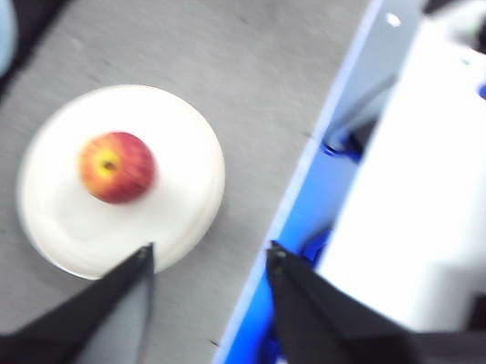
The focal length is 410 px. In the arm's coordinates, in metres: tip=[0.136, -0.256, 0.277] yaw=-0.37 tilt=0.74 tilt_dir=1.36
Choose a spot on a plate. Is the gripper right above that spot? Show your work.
Plate: pixel (86, 235)
Where the gripper would land: (255, 313)
Gap right in the picture ≈ -0.162 m
Gap up in the picture ≈ 0.074 m
Picture right, in the arm's axes = (cos(yaw), sin(yaw)) = (cos(-0.37), sin(-0.37)) = (0.932, -0.362)
Picture up, in the arm's axes = (-sin(yaw), cos(yaw)) = (0.362, 0.932)
Move = gap right × picture right + gap up × picture up = -0.162 × (0.932, -0.362) + 0.074 × (0.362, 0.932) = (-0.124, 0.128) m
Target = tip + move = (0.136, -0.256) + (-0.124, 0.128) = (0.012, -0.128) m
Length of the move = √((-0.124)² + 0.128²) = 0.178 m
Lined up (within 0.02 m)? 0.178 ≥ 0.02, so no
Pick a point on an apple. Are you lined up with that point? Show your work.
Apple: pixel (116, 162)
Where the gripper would land: (255, 313)
Gap right in the picture ≈ -0.114 m
Gap up in the picture ≈ 0.124 m
Picture right, in the arm's axes = (cos(yaw), sin(yaw)) = (cos(-0.37), sin(-0.37)) = (0.932, -0.362)
Picture up, in the arm's axes = (-sin(yaw), cos(yaw)) = (0.362, 0.932)
Move = gap right × picture right + gap up × picture up = -0.114 × (0.932, -0.362) + 0.124 × (0.362, 0.932) = (-0.061, 0.157) m
Target = tip + move = (0.136, -0.256) + (-0.061, 0.157) = (0.075, -0.099) m
Length of the move = √((-0.061)² + 0.157²) = 0.168 m
Lined up (within 0.02 m)? 0.168 ≥ 0.02, so no
